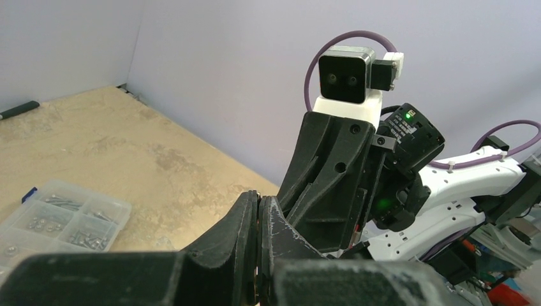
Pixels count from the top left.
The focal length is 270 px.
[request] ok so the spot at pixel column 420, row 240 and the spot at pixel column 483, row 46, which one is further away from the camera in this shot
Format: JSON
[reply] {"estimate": "spot at pixel column 483, row 46"}
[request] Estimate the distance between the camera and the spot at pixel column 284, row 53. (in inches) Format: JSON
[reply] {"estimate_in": 27.2}
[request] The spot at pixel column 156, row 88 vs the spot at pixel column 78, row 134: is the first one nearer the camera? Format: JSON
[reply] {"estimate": false}
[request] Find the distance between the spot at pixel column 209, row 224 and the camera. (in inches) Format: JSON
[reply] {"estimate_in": 23.0}
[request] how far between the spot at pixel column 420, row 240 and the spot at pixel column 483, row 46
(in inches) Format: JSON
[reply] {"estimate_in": 17.1}
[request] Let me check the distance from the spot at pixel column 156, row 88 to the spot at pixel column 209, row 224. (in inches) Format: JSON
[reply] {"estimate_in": 19.3}
